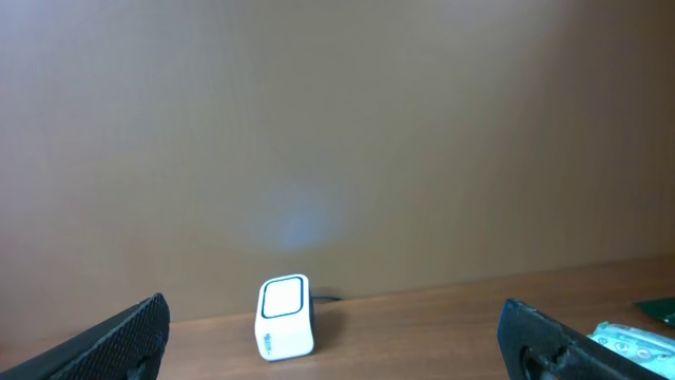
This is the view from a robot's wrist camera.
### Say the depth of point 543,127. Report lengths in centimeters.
Estimated at 56.3 centimeters.

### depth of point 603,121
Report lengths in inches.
21.7 inches or so.

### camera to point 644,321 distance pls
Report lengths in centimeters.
That's 45.8 centimeters.

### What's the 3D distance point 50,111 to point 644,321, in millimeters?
Just about 1036 millimeters.

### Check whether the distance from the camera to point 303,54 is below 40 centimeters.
No

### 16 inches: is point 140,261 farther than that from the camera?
Yes

